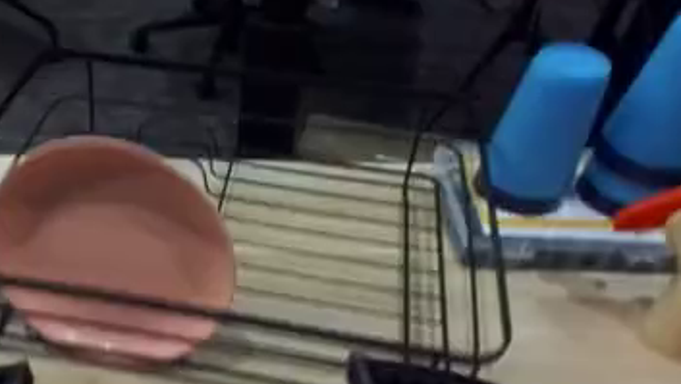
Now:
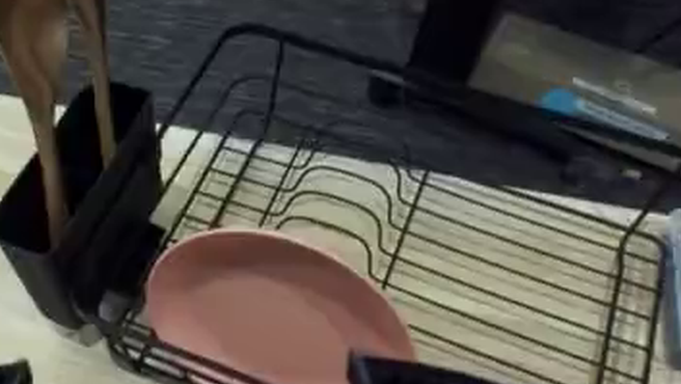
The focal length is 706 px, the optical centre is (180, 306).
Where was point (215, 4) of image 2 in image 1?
[57, 129]
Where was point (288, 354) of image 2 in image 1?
[126, 283]
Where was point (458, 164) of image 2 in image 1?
hidden
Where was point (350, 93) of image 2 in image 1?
hidden
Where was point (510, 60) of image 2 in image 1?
[322, 138]
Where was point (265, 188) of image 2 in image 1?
hidden
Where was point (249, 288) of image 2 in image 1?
[78, 222]
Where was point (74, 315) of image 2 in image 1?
out of view
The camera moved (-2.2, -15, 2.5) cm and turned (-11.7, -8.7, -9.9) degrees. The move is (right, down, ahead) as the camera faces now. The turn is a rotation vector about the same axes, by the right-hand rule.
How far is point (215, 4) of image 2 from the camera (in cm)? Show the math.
Same point in image 1: (57, 129)
Lens distortion: small
Without the rotation = (57, 129) rotated by (11.7, 8.7, 9.9) degrees = (207, -42)
Disparity in y = -42 − 4 = -46 px
Pixels from centre = -42 − 306 = -348 px
Depth = (focal length × move down − pixels from centre × move ahead) ÷ disparity = (706 × (-15) − (-348) × 2.5) ÷ (-46) = (-10590 − (-870)) ÷ (-46) = -9720 ÷ (-46) = 211.3 cm
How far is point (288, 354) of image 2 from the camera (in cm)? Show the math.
Same point in image 1: (126, 283)
Lens distortion: small
Without the rotation = (126, 283) rotated by (11.7, 8.7, 9.9) degrees = (251, 136)
Disparity in y = 136 − 354 = -218 px
Pixels from centre = 136 − 306 = -170 px
Depth = (focal length × move down − pixels from centre × move ahead) ÷ disparity = (706 × (-15) − (-170) × 2.5) ÷ (-218) = (-10590 − (-425)) ÷ (-218) = -10165 ÷ (-218) = 46.6 cm
